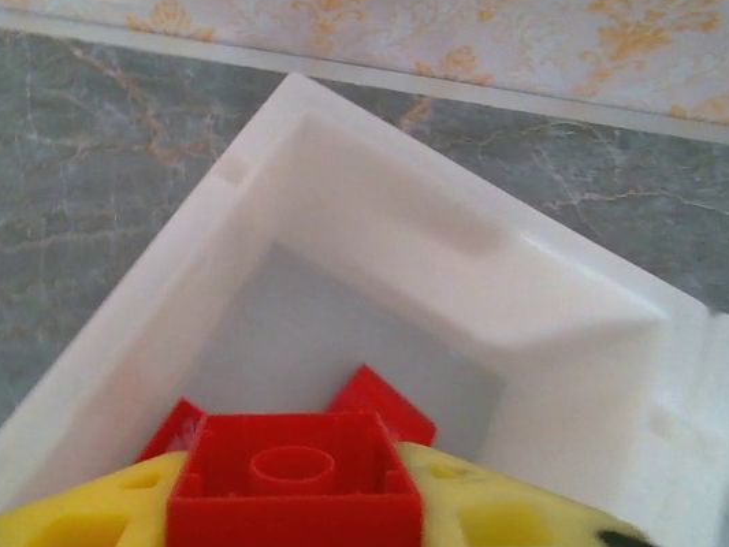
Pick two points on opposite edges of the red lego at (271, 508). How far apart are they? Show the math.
True span ≈ 3.2 cm
Edge pixels: (167, 508), (421, 508)
Span in pixels = 421 - 167 = 254 px
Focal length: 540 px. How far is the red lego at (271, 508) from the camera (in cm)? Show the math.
Depth = focal length × true span / span in pixels = 540 × 3.2 / 254 = 6.8 cm
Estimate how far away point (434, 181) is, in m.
0.133
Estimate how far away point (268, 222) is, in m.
0.165
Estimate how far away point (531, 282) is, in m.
0.141
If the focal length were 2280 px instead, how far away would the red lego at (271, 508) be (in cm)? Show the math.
Depth = focal length × true span / span in pixels = 2280 × 3.2 / 254 = 28.7 cm
